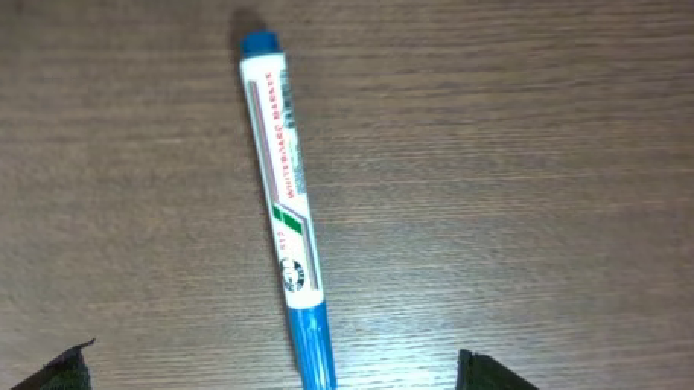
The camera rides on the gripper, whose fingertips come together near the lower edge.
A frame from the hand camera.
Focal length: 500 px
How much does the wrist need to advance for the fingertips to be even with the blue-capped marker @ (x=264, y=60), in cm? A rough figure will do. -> 10 centimetres
